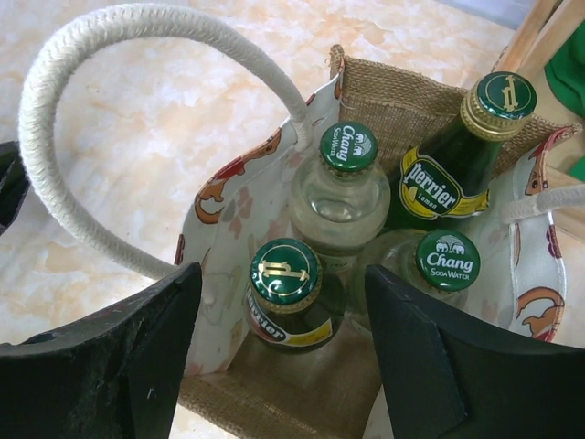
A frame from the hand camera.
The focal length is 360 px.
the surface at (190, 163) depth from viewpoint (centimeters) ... 35.8
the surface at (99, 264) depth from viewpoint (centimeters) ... 32.8
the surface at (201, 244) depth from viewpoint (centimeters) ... 19.5
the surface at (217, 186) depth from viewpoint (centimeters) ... 19.3
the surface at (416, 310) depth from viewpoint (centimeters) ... 9.3
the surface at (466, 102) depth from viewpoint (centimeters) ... 16.0
